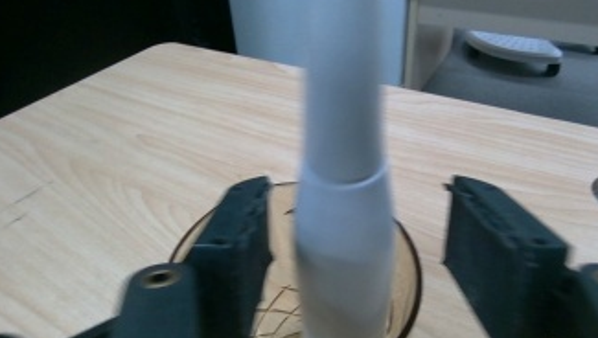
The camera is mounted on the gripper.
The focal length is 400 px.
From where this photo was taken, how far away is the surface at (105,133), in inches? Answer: Its depth is about 15.3 in.
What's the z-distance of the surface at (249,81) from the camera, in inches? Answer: About 17.6 in from the camera.
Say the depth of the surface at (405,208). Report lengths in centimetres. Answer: That's 27.1 cm.
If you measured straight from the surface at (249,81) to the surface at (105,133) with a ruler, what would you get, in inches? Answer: Straight line: 6.0 in.
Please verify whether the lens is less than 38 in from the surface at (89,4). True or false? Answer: False
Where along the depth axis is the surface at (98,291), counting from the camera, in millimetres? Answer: I'd estimate 245 mm.
